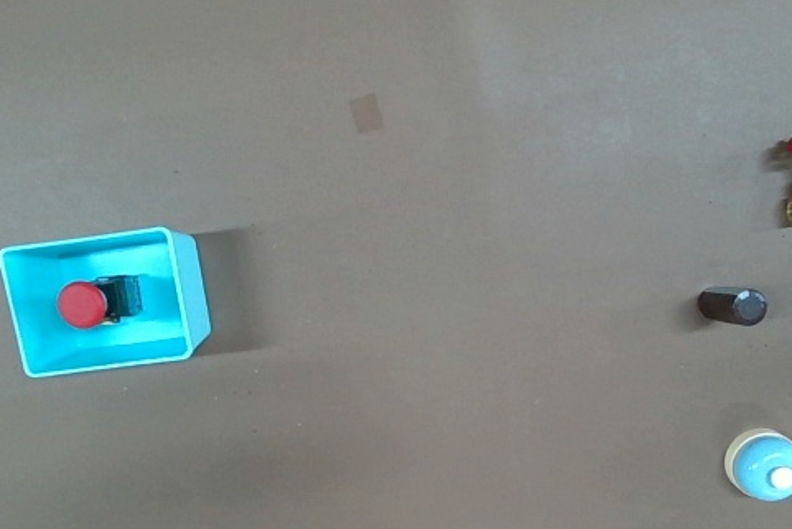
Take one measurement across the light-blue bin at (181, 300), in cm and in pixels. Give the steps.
Physical size ≈ 15.4 cm
Opposite edges: (12, 314), (203, 289)
Apparent size = sqrt((203 - 12)^2 + (314 - 289)^2) = 193 px
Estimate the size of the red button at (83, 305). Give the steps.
Physical size ≈ 3.8 cm
Opposite edges: (58, 305), (106, 305)
Apparent size = 106 - 58 = 48 px
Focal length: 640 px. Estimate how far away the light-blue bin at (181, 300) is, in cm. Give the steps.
Depth = focal length * physical size / apparent size = 640 * 15.4 / 193 = 51.1 cm
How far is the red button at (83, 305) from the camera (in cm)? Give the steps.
Depth = focal length * physical size / apparent size = 640 * 3.8 / 48 = 50.7 cm
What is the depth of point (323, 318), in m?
0.585
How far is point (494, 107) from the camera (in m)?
0.550
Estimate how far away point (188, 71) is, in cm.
55.2
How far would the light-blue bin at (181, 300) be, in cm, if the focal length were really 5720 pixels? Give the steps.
Depth = focal length * physical size / apparent size = 5720 * 15.4 / 193 = 456.4 cm
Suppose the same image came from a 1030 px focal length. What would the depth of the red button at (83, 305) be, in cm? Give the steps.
Depth = focal length * physical size / apparent size = 1030 * 3.8 / 48 = 81.5 cm
